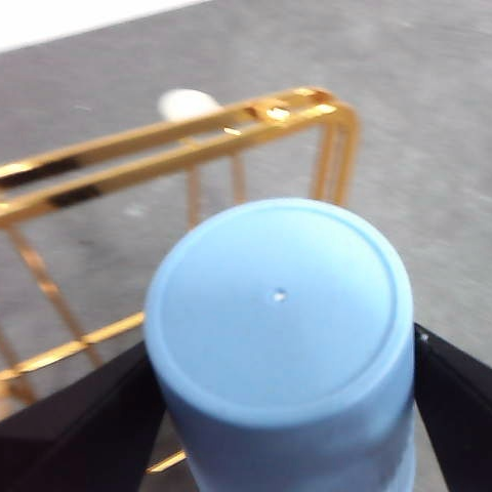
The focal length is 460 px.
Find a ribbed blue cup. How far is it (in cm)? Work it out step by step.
Location: (279, 328)
Opposite edges: (148, 348), (412, 344)
Span in the image = √((412 − 148)² + (348 − 344)²) = 264 px
Physical span ≈ 5.0 cm
Depth = focal length × physical span / span in the image = 460 × 5.0 / 264 = 8.7 cm
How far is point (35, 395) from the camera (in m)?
0.251
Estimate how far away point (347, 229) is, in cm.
10.2
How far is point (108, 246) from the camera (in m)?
0.316
